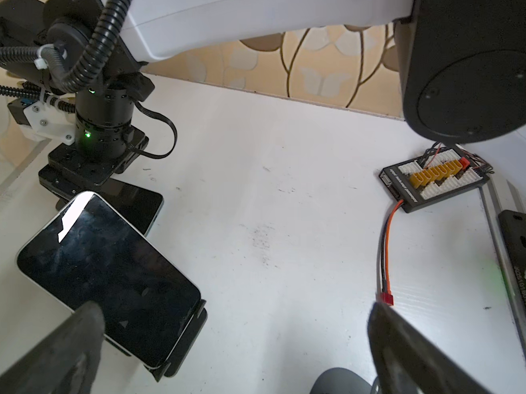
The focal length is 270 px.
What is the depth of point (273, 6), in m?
0.146
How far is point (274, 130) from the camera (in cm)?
47.6
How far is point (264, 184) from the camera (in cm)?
41.1
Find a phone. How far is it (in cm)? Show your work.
Position in the image: (89, 258)
Edge pixels: (48, 224), (183, 331)
Apparent span = √((183 - 48)² + (331 - 224)²) = 172 px
Real span ≈ 14.3 cm
Depth = focal length × real span / apparent span = 270 × 14.3 / 172 = 22.4 cm
